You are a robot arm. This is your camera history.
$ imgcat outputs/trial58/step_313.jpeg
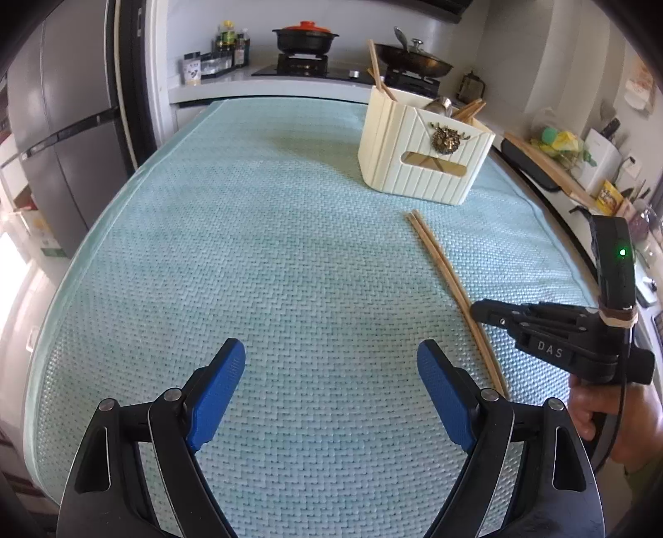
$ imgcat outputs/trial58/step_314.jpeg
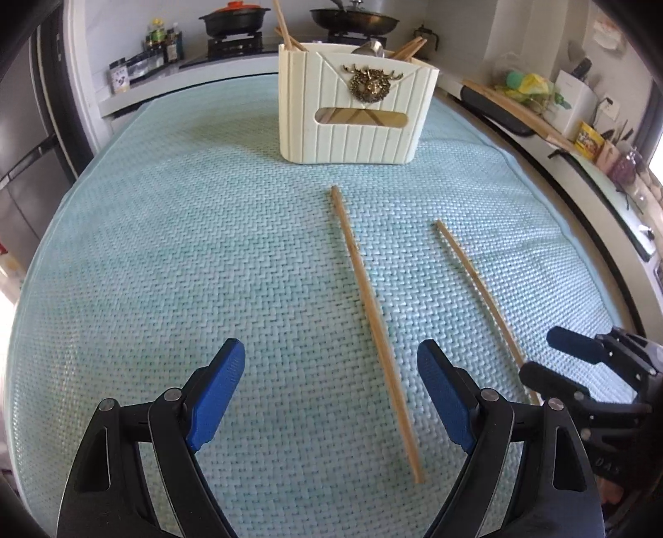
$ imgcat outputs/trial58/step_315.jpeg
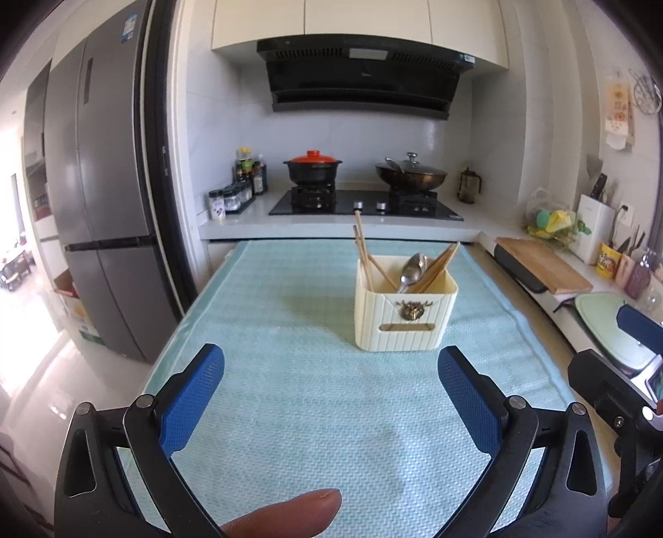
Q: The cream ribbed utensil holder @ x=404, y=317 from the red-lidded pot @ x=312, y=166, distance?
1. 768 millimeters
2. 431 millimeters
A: 1.
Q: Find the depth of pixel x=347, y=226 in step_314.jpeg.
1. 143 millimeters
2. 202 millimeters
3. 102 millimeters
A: 2.
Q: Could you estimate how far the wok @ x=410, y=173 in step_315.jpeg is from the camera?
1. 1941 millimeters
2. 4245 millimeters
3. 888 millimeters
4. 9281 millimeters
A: 3.
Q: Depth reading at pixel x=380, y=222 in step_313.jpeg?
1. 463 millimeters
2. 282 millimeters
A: 2.
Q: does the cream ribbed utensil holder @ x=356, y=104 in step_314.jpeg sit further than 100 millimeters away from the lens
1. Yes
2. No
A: 1.
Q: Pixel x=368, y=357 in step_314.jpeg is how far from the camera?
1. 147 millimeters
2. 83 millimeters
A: 1.
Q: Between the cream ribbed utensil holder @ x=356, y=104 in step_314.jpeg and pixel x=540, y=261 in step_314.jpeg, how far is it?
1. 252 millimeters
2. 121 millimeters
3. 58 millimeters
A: 1.
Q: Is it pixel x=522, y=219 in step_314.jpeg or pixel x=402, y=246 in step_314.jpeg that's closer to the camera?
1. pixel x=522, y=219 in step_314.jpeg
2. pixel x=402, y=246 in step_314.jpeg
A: 2.
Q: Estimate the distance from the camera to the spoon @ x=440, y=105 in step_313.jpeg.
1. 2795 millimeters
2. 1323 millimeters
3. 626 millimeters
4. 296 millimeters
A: 4.
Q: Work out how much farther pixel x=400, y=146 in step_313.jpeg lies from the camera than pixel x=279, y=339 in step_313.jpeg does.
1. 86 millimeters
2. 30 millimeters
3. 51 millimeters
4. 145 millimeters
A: 1.
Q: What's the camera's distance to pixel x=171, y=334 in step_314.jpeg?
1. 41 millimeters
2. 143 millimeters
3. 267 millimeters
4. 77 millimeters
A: 2.
